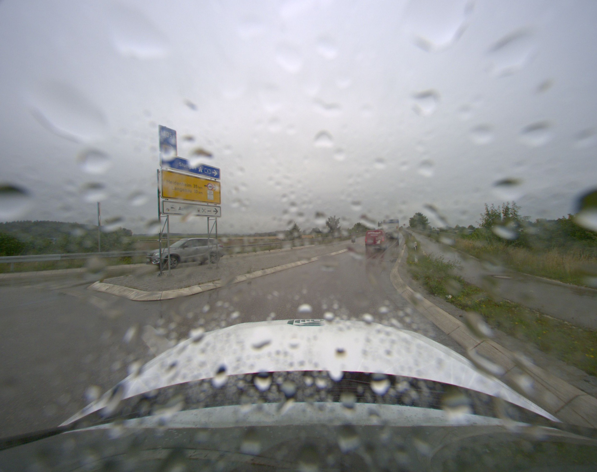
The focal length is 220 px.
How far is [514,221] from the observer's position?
56.5 ft

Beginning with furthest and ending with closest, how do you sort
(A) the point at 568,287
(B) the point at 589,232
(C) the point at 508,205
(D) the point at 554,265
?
1. (C) the point at 508,205
2. (B) the point at 589,232
3. (D) the point at 554,265
4. (A) the point at 568,287

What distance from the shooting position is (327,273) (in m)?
9.15

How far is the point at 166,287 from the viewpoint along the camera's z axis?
6.26 m

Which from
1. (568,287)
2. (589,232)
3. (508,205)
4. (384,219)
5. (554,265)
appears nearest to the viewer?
(568,287)

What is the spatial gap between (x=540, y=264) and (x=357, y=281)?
6.59m

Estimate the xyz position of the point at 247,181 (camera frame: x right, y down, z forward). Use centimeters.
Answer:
(-245, -229, 985)

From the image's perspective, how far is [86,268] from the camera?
1235 centimetres

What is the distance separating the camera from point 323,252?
17031mm

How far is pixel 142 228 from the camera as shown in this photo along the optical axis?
25.1ft

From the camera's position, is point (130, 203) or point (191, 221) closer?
point (130, 203)

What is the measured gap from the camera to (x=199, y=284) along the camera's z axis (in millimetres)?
6641

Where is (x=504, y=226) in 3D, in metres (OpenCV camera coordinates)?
(15.53, -0.61, 17.18)

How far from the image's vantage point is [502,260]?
31.8ft

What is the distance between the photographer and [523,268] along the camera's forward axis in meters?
8.04

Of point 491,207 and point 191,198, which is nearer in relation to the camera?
point 191,198

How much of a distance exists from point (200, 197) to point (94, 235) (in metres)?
13.6

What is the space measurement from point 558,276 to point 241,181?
11.3 meters

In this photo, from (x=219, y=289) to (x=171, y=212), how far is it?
11.0 ft

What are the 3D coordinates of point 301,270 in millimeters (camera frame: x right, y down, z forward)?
(-61, 1639, 10300)

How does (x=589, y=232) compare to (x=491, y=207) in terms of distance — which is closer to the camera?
(x=589, y=232)

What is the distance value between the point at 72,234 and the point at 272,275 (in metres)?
17.3

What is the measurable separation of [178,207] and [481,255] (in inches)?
598
